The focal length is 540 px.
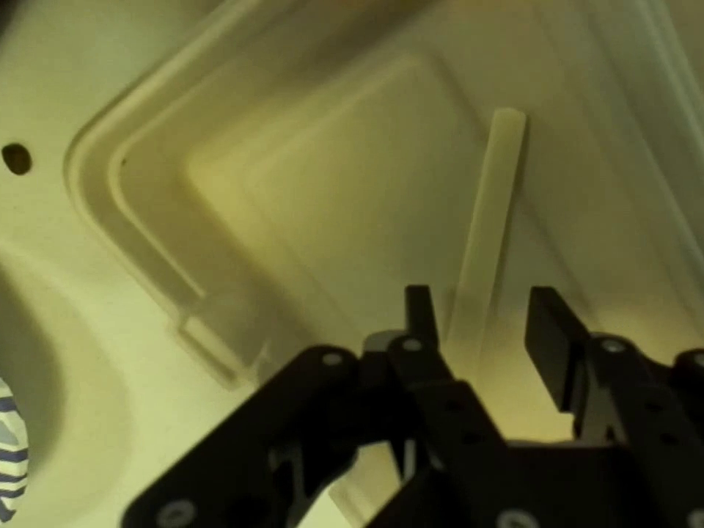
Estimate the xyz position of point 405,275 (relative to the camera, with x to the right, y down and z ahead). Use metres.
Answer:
(0.019, 0.004, 0.190)

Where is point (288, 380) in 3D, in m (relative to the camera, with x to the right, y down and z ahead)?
(-0.013, 0.024, 0.112)

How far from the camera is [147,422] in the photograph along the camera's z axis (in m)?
0.22

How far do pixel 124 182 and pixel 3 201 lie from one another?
5.8 centimetres

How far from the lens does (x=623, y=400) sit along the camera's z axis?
3.77 inches

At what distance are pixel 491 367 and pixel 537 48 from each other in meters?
0.11

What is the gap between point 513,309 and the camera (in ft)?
0.63

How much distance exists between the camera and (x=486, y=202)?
17.4 centimetres

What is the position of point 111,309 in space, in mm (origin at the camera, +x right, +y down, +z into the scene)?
(-89, 17, 205)

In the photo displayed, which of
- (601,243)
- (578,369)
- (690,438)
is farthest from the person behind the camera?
(601,243)

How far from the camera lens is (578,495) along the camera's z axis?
3.24 inches

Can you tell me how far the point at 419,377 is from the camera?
0.11 meters

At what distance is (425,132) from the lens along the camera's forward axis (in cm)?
17.1

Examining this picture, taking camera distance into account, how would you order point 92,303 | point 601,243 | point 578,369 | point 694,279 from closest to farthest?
1. point 578,369
2. point 694,279
3. point 601,243
4. point 92,303

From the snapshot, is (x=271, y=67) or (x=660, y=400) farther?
(x=271, y=67)

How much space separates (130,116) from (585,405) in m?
0.14

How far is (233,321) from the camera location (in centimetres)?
18.3

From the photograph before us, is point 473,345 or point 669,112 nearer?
point 669,112

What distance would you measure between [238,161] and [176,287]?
46 millimetres

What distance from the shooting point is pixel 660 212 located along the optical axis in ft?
0.52

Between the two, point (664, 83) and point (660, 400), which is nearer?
point (660, 400)

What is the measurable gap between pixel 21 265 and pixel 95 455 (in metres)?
0.09

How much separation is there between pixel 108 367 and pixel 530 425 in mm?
167
